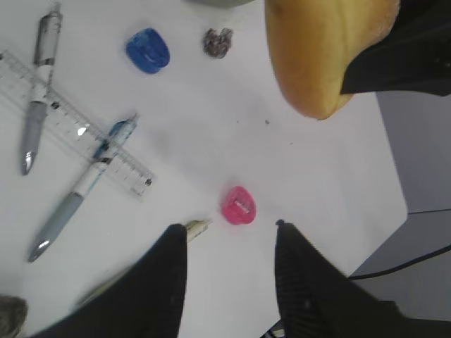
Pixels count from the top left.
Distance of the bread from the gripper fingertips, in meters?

It's 0.109m.

